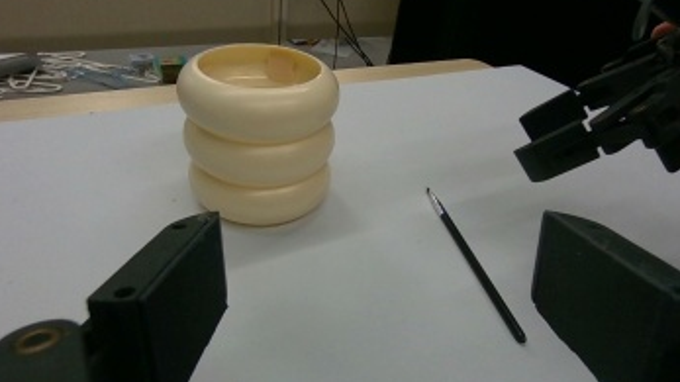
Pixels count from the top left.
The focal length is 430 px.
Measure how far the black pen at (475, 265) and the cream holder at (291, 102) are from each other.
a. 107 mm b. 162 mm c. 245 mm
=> b
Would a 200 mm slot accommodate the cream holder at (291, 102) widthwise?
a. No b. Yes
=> b
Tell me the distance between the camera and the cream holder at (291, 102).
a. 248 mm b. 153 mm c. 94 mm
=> a
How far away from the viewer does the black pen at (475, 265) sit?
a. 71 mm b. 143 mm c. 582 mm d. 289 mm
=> d
